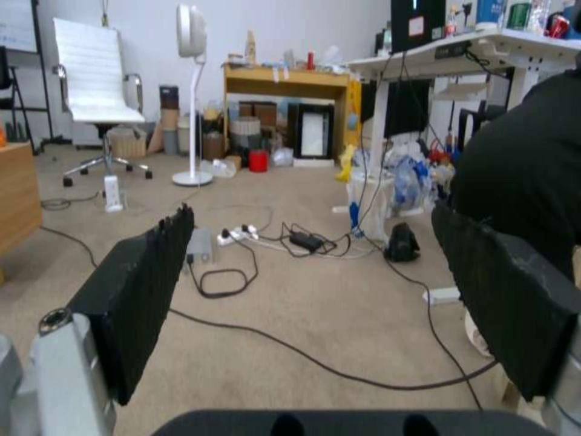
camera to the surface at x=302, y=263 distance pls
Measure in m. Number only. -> 1.371
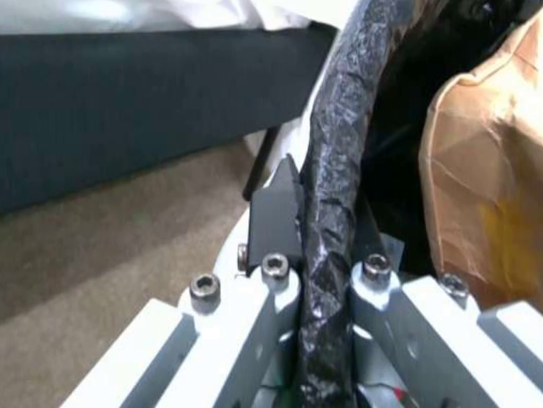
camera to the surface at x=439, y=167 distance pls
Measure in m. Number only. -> 0.146
